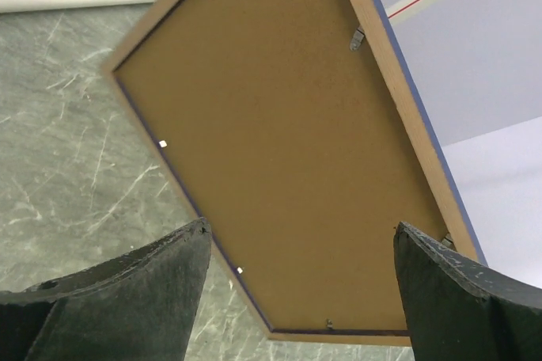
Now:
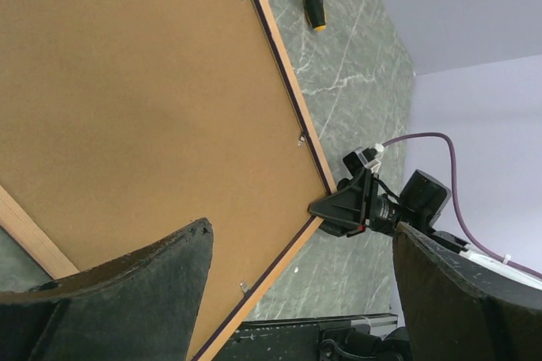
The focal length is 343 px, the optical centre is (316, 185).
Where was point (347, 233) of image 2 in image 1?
hidden
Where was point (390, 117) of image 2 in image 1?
hidden
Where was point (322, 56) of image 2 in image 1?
hidden
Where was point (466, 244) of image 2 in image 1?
hidden
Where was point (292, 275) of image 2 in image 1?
hidden
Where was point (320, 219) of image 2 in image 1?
hidden
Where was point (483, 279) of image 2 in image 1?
on the gripper
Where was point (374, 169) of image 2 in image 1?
hidden
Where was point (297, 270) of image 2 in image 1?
hidden
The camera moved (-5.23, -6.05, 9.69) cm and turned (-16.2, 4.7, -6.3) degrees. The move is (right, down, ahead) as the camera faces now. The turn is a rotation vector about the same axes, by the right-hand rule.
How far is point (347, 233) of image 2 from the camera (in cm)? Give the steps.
Match in image 1: hidden, so can't triangulate
Depth by eye ~ 54.1 cm
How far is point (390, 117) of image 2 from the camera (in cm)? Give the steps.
Match in image 1: hidden, so can't triangulate
Depth by eye ~ 85.2 cm
